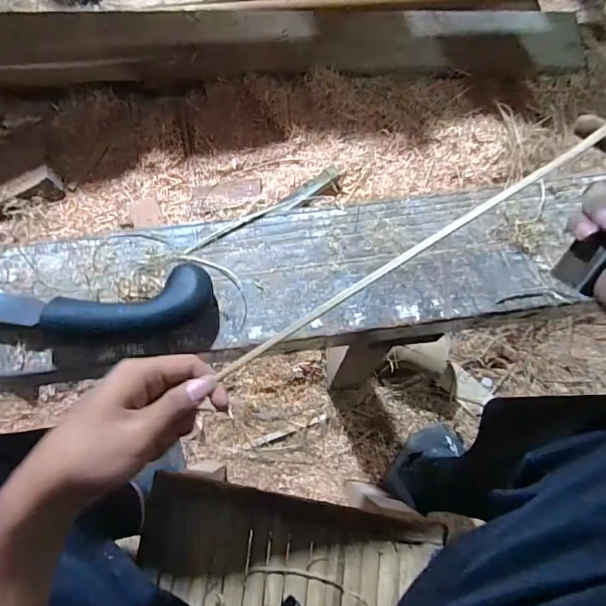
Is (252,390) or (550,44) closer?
(252,390)

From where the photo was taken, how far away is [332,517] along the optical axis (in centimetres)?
52.5

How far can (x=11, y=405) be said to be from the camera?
839 mm

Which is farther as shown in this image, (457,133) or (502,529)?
(457,133)

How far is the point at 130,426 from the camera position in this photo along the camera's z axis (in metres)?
0.28

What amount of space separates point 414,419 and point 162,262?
25.71 inches

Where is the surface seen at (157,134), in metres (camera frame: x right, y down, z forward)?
(-0.305, -0.350, 0.874)

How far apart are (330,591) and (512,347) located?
0.60m

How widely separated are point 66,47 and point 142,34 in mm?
171

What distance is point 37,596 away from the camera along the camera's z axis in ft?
0.89

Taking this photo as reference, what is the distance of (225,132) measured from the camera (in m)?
0.90

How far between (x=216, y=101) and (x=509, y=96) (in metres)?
0.63

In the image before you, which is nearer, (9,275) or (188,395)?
(188,395)

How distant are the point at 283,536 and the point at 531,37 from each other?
3.602 ft

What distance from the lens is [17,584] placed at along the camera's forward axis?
25.6cm

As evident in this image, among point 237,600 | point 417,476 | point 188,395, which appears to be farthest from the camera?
point 417,476

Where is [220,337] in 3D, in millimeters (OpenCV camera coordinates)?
(-74, 29, 376)

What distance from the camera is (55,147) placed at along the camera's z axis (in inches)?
35.43

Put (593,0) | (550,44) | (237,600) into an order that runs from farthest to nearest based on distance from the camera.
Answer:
1. (593,0)
2. (550,44)
3. (237,600)

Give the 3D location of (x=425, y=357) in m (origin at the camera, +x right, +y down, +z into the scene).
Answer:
(0.207, 0.094, 0.797)

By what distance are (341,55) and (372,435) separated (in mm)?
784

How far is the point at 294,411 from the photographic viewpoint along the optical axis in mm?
877

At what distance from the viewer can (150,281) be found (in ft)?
1.25
